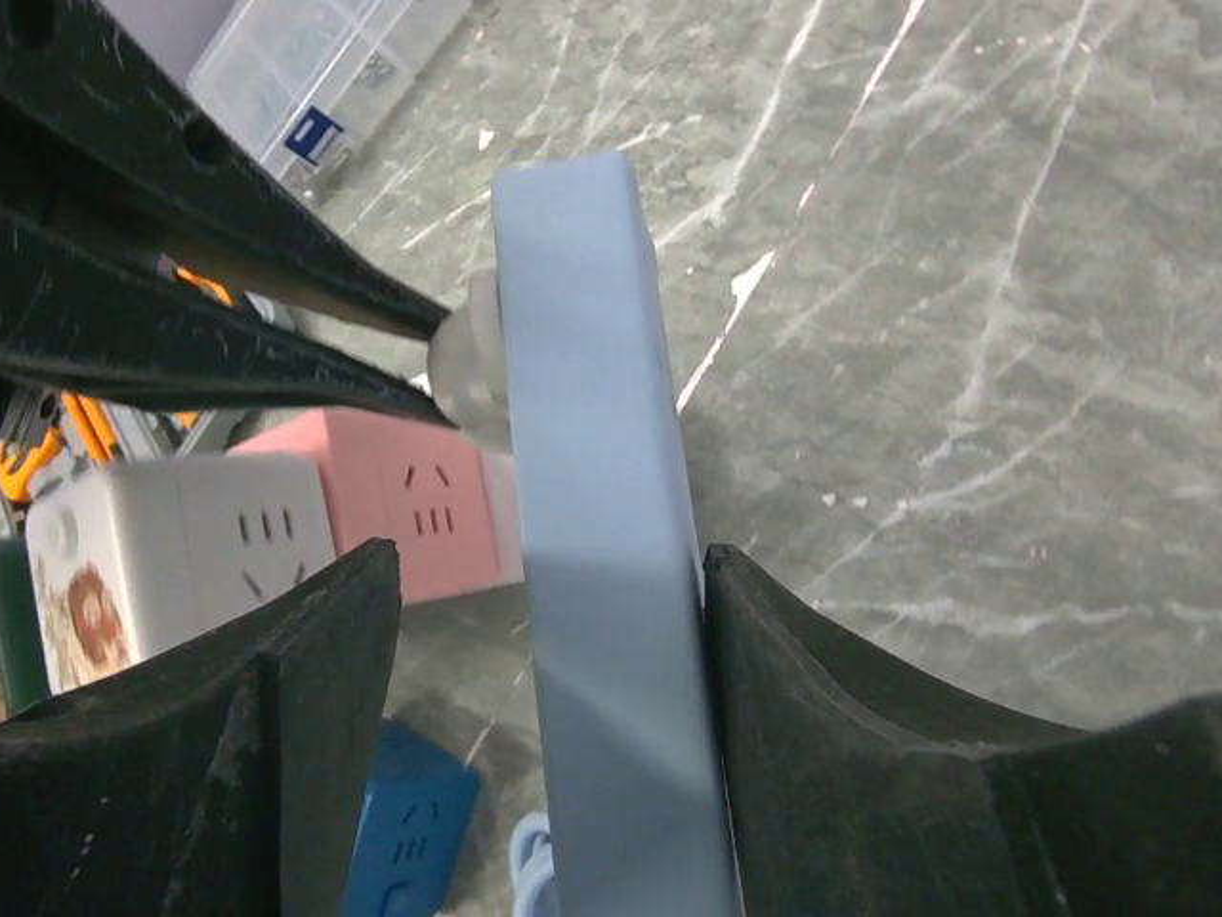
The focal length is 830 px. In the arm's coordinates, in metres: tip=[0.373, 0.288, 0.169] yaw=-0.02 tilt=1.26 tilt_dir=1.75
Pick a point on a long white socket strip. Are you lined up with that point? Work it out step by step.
Long white socket strip: at (608, 507)
Going straight down, the gripper lands at: (548, 558)
Error right in the picture ≈ 0.017 m
Error up in the picture ≈ 0.005 m
Picture right, in the arm's axes = (cos(yaw), sin(yaw)) = (cos(-0.02), sin(-0.02)) = (1.000, -0.020)
Picture up, in the arm's axes = (-sin(yaw), cos(yaw)) = (0.020, 1.000)
Move = error right × picture right + error up × picture up = 0.017 × (1.000, -0.020) + 0.005 × (0.020, 1.000) = (0.017, 0.005) m
New position = tip + move = (0.373, 0.288) + (0.017, 0.005) = (0.390, 0.293) m
Length of the move = √(0.017² + 0.005²) = 0.018 m
Lined up (within 0.02 m)? 0.018 < 0.02, so yes
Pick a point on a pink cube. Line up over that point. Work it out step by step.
Pink cube: at (400, 467)
Going straight down, the gripper lands at: (548, 558)
Error right in the picture ≈ -0.089 m
Error up in the picture ≈ 0.047 m
Picture right, in the arm's axes = (cos(yaw), sin(yaw)) = (cos(-0.02), sin(-0.02)) = (1.000, -0.020)
Picture up, in the arm's axes = (-sin(yaw), cos(yaw)) = (0.020, 1.000)
Move = error right × picture right + error up × picture up = -0.089 × (1.000, -0.020) + 0.047 × (0.020, 1.000) = (-0.088, 0.049) m
New position = tip + move = (0.373, 0.288) + (-0.088, 0.049) = (0.285, 0.337) m
Length of the move = √((-0.088)² + 0.049²) = 0.101 m
Lined up before moving (within 0.02 m)? 0.101 ≥ 0.02, so no
